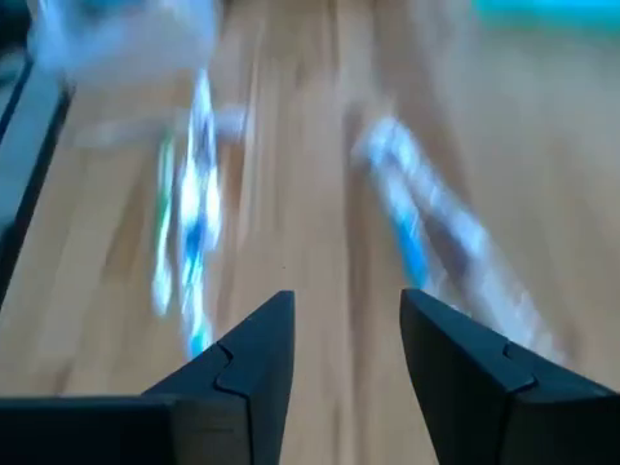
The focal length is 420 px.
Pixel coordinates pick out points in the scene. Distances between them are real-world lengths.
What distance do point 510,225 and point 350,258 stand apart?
10.7 cm

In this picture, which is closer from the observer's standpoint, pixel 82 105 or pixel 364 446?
pixel 364 446

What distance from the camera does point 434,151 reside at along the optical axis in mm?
310

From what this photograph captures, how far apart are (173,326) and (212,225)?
82mm

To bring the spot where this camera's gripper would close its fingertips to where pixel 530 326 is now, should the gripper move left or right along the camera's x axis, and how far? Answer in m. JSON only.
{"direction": "right", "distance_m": 0.116}

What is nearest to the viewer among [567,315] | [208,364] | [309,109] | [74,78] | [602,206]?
[208,364]

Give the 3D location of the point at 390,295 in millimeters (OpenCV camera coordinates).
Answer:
(53, 41, 274)

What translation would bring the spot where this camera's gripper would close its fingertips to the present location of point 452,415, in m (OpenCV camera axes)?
(0.014, 0.015, -0.033)

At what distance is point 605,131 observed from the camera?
0.28 m

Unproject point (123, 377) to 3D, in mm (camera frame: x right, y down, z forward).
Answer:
(-135, 105, 304)

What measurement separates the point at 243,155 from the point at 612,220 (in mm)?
275

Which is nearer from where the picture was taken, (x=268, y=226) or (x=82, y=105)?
(x=268, y=226)

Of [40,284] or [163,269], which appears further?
[40,284]

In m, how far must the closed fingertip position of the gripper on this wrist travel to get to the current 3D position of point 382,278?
0.17

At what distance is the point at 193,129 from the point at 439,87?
8.41 inches

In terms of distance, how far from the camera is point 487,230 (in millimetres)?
274

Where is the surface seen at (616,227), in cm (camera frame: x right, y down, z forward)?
(18.7, -0.3, 25.1)

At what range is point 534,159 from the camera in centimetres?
28.5

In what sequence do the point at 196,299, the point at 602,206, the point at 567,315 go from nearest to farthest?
the point at 567,315, the point at 602,206, the point at 196,299

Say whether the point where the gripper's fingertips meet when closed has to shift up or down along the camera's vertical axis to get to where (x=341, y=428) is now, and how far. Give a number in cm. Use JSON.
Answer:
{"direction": "down", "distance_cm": 9.8}

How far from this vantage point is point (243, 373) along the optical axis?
64mm

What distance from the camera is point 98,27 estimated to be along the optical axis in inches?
19.26

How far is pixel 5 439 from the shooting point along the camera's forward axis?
0.04 metres

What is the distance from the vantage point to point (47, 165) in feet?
1.44

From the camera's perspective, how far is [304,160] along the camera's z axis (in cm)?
34.3

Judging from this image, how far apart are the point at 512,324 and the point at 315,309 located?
0.12 meters

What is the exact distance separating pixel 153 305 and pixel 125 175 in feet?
0.47
